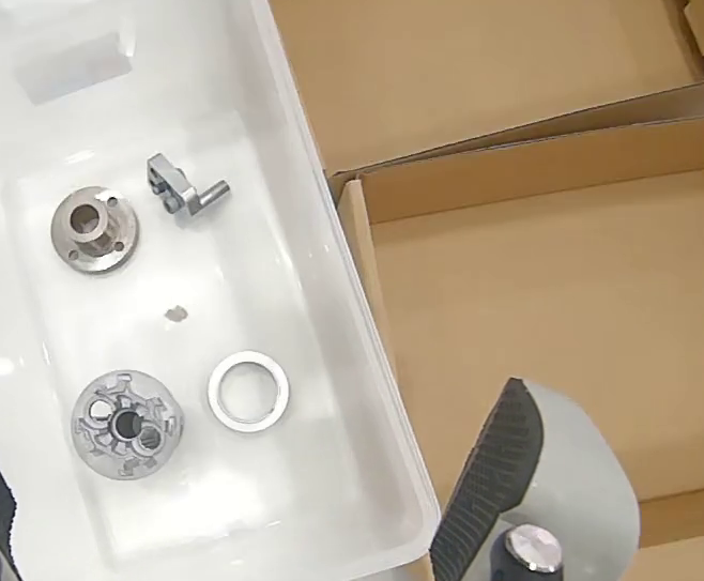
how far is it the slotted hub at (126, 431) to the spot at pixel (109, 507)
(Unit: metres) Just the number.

0.072

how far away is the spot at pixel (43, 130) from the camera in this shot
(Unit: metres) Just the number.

0.302

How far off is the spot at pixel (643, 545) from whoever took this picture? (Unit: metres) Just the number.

0.258

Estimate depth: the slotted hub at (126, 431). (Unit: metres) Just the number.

0.248

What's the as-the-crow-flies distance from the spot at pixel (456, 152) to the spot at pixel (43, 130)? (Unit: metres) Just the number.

0.246

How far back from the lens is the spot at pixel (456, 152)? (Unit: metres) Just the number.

0.290

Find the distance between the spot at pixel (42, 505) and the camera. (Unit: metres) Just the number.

0.273

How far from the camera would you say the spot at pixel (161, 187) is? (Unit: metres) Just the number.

0.318

